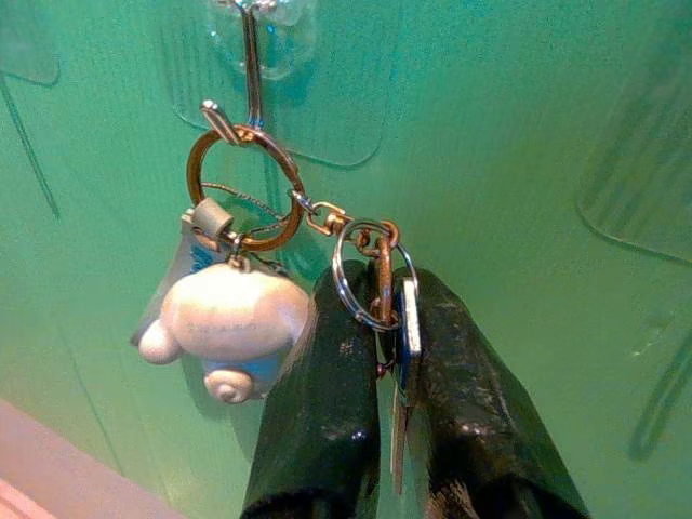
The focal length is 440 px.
the point at (x=251, y=116) vs the keys @ (x=399, y=358) nearer: the keys @ (x=399, y=358)
the point at (x=673, y=120) distance from lens: 7.2 cm
the point at (x=526, y=316) vs the point at (x=622, y=23) farther: the point at (x=526, y=316)
camera depth of the point at (x=121, y=105): 12.1 cm
the point at (x=356, y=404)-to-point at (x=370, y=154) depth gap: 3.4 cm
the keys @ (x=399, y=358) → the point at (x=622, y=23) length: 6.5 cm
